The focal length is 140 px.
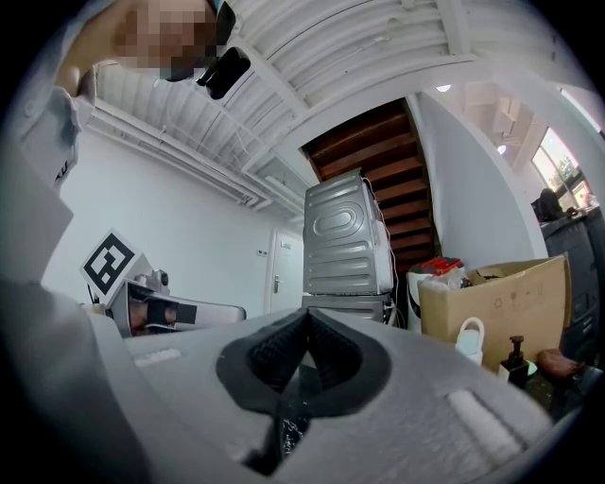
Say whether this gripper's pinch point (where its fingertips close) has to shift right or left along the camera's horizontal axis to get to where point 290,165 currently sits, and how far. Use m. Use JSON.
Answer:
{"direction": "left", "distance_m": 0.195}

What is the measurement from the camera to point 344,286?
0.762 meters

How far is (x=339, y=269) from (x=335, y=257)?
0.267 feet

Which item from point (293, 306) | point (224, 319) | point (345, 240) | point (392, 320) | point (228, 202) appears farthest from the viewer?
point (293, 306)

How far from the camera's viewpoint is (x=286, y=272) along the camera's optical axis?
2.843 metres

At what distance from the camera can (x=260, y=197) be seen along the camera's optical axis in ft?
7.381

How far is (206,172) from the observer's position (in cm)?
158.4

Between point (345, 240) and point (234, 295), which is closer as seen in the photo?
point (345, 240)

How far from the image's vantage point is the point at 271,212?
286.4cm

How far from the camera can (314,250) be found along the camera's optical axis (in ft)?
3.147

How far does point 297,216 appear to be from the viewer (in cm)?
306.2

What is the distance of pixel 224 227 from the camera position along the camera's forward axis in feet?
6.618

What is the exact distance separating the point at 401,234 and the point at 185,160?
3.167 m

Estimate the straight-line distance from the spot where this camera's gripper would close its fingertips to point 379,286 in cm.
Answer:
71.6

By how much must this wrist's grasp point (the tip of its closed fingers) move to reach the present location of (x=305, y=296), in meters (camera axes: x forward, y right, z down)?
(0.787, 0.005, 0.335)

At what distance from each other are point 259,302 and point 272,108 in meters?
2.718

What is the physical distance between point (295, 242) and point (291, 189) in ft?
4.493

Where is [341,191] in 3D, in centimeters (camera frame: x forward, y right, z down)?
(97.0, 25.1, -32.3)

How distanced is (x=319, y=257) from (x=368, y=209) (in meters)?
0.429

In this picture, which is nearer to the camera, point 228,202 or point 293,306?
point 228,202

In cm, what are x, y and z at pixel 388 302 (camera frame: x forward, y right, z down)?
(65.0, 42.7, 34.5)

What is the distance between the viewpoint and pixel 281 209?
9.425 feet

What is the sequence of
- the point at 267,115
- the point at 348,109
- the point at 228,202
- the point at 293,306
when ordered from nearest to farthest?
the point at 348,109 < the point at 267,115 < the point at 228,202 < the point at 293,306

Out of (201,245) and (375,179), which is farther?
(201,245)

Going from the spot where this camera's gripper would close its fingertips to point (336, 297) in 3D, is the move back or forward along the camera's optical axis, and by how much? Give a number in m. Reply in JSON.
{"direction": "forward", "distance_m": 0.664}

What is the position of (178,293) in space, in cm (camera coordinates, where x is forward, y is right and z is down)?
(133.7, -156.0, 69.0)

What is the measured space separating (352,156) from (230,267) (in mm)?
2256
